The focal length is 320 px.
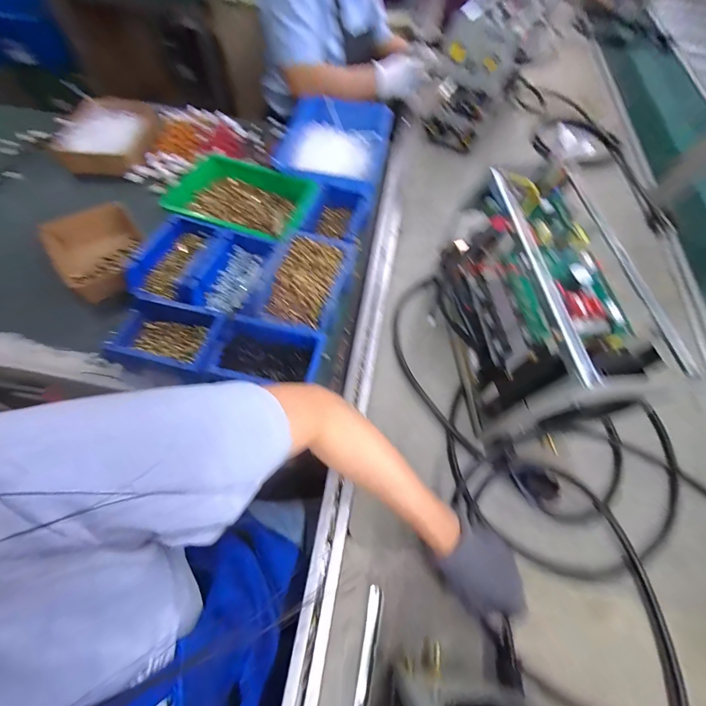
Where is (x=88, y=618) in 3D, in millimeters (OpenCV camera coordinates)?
(-126, 126, 154)

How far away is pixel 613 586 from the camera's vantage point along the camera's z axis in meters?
0.418

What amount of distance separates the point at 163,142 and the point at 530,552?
1.056 metres

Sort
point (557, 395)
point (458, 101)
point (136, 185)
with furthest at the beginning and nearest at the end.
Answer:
point (458, 101) > point (136, 185) > point (557, 395)

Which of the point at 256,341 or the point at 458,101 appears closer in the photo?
the point at 256,341

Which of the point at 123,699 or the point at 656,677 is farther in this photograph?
the point at 656,677

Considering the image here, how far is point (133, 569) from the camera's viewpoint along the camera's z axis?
0.182 meters

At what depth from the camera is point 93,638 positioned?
0.511 feet

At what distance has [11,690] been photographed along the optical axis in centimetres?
12.6

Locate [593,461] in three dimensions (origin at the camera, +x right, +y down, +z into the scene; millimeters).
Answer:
(351, 159, 473)

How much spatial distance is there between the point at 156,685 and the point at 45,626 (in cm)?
10.0

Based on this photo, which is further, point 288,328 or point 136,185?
point 136,185

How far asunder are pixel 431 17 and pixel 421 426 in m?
1.733

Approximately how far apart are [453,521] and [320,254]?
17.14 inches

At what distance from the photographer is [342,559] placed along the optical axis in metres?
0.426

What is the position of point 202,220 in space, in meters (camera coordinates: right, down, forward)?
(-0.266, -0.233, 0.573)

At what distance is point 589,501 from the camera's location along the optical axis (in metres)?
0.462

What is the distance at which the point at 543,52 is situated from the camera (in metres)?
1.116

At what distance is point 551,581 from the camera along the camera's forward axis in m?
0.430

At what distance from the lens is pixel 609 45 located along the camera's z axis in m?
1.268

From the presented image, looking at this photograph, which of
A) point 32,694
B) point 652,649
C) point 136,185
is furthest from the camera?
point 136,185

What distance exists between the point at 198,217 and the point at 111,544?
21.84 inches

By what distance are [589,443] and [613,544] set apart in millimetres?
133
